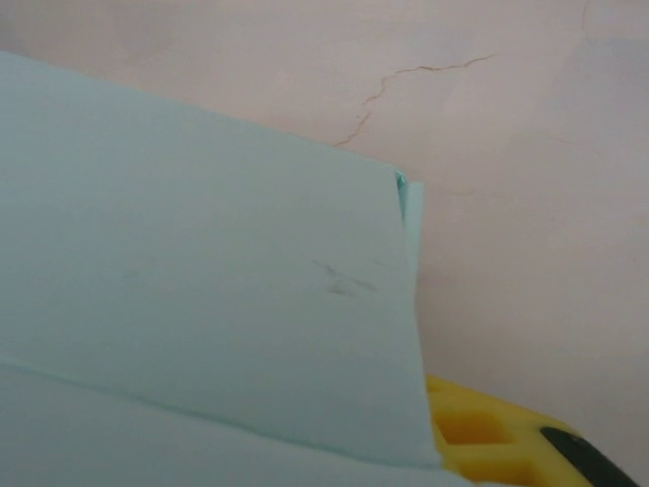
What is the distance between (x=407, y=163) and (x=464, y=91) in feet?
0.204

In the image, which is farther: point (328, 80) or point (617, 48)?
point (617, 48)

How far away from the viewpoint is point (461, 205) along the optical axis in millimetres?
173

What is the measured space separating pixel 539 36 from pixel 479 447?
0.259 meters

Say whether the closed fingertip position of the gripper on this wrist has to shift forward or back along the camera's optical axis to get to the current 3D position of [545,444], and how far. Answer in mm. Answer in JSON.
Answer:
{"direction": "back", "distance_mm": 34}

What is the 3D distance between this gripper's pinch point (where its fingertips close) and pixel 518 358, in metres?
0.084

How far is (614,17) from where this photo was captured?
0.819 ft

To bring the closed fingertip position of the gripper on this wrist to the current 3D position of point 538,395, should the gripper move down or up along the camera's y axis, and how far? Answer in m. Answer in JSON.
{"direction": "down", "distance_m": 0.018}

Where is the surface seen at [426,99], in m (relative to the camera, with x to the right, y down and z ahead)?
(0.053, -0.074, 0.204)

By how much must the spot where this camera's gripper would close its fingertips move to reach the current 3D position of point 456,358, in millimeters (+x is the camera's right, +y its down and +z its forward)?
(46, 7, 46)

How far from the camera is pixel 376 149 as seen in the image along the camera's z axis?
185 mm

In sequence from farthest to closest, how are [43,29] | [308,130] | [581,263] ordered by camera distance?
[43,29] → [308,130] → [581,263]

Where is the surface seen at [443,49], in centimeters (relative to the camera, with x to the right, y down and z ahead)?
(6.9, -11.1, 22.5)

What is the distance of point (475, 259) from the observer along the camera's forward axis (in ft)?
0.526

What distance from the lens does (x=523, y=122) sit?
20.0cm

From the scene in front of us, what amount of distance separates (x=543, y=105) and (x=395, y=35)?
9.0 cm

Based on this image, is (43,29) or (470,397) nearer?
(470,397)

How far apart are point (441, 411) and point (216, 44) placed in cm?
21.6

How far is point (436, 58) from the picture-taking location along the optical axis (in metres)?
0.221

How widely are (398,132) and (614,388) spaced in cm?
13.4

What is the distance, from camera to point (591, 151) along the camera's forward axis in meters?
0.193

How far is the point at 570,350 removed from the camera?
14.4cm

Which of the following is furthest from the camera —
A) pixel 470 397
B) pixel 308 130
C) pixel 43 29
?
pixel 43 29

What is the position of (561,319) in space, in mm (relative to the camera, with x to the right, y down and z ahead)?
(90, 29, 150)

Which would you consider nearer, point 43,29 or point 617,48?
point 43,29

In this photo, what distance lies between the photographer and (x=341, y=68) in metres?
0.212

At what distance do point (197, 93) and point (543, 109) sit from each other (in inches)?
6.98
